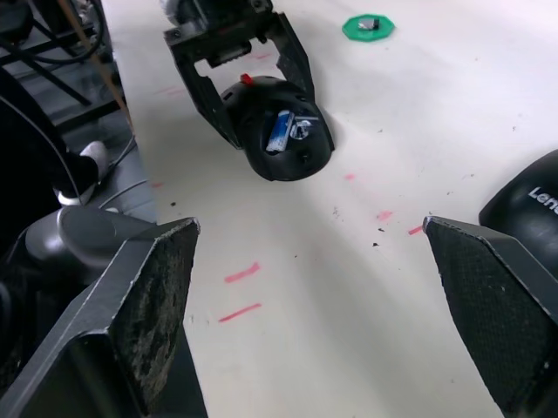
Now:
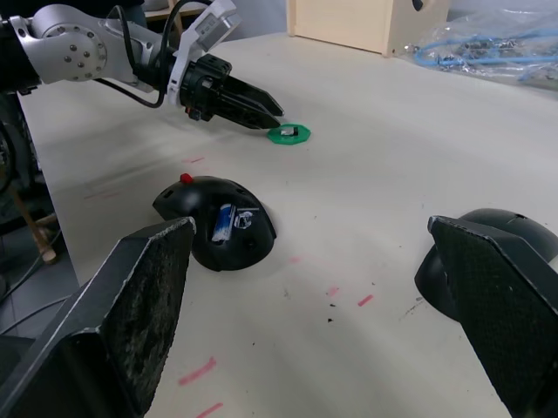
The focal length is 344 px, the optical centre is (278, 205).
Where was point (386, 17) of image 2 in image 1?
out of view
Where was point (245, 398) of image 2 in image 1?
[281, 303]
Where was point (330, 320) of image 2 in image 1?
[375, 244]
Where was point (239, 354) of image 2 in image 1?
[280, 264]
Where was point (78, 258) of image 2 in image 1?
[147, 154]
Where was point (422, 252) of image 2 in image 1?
[495, 187]
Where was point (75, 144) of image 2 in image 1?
[146, 34]
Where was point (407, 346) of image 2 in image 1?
hidden
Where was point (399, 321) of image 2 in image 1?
hidden
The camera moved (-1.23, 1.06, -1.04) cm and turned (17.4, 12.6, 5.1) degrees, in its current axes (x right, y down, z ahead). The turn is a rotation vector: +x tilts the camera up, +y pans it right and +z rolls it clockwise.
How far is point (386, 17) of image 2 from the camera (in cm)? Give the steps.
Match in image 1: out of view, so can't triangulate
Estimated depth: about 59.7 cm
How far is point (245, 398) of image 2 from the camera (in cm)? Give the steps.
Match in image 1: (281, 303)
Lens distortion: small
Without the rotation = (281, 303) rotated by (-17.4, -12.6, -5.1) degrees = (214, 438)
Disparity in y = 438 - 398 = 40 px
Pixels from centre = 438 - 205 = 233 px
Depth = (focal length * move down - pixels from centre * move ahead) / disparity = (344 * 1.06 - 233 * (-1.04)) / 40 = (364.64 - (-242.32)) / 40 = 606.96 / 40 = 15.2 cm
